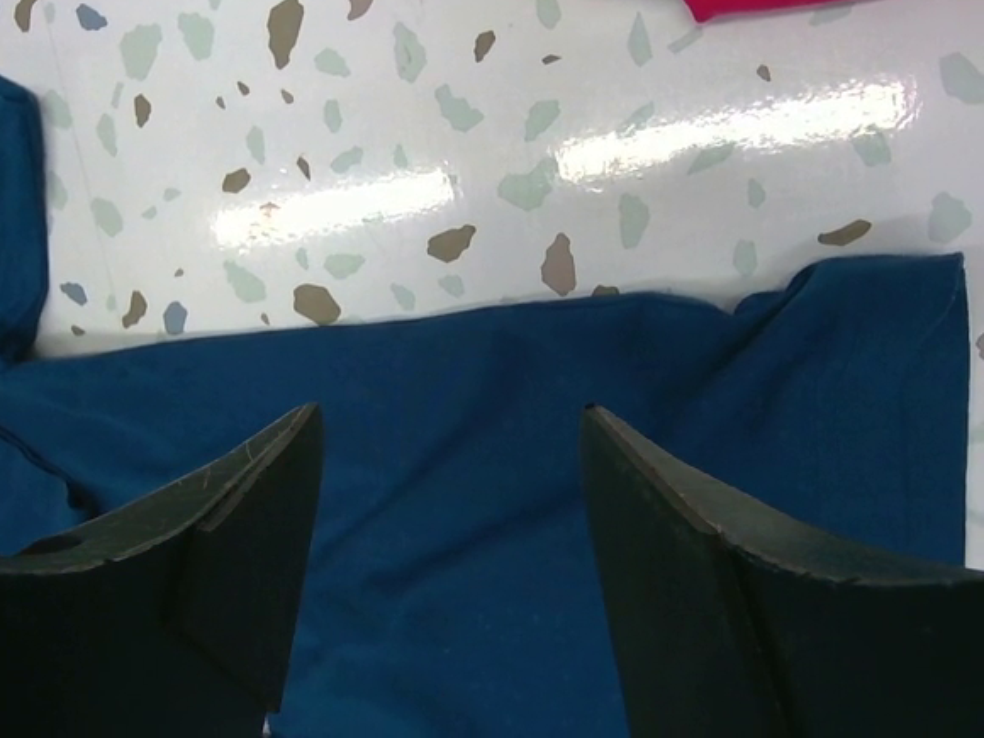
[request] Depth estimate for the navy cloth seen at x=453, y=620, please.
[reply] ~10.5 in.
